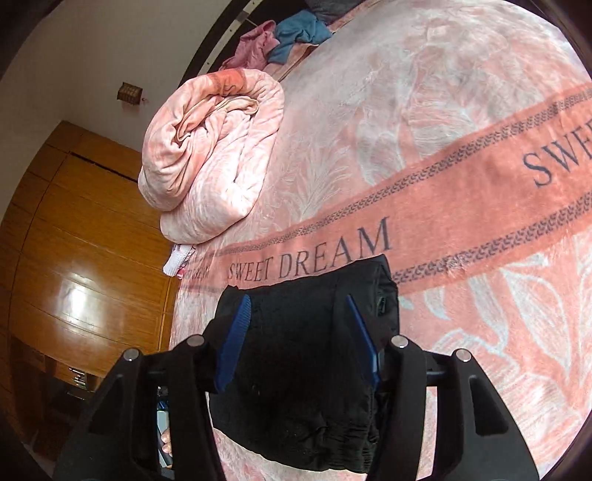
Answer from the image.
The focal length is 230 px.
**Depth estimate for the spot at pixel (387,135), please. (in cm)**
It's roughly 28.6cm from the lens.

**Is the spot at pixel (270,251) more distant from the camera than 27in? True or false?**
false

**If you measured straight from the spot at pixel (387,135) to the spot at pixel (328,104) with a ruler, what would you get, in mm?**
~251mm

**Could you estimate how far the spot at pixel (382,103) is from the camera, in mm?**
Maybe 315mm.

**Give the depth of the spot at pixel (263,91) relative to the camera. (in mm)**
Roughly 633mm.

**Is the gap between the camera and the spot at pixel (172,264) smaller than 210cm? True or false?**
true

